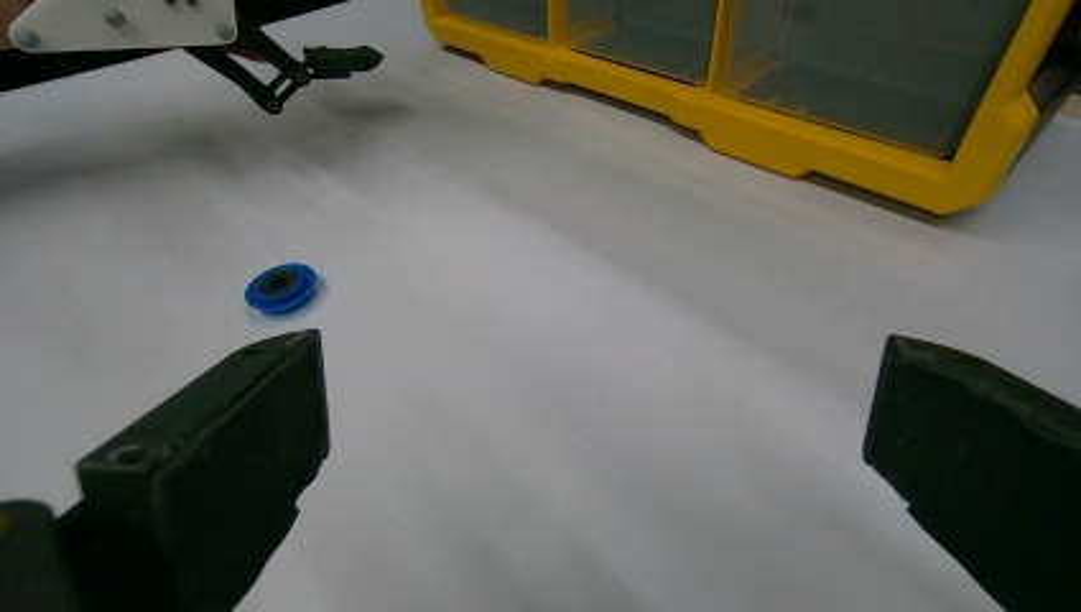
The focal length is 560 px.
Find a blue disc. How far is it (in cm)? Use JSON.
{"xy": [281, 286], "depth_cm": 23.5}
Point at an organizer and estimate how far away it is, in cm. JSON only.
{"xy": [819, 141], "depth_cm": 25.7}
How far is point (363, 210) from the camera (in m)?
0.29
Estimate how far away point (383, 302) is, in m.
0.23
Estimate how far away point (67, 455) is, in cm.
18.9
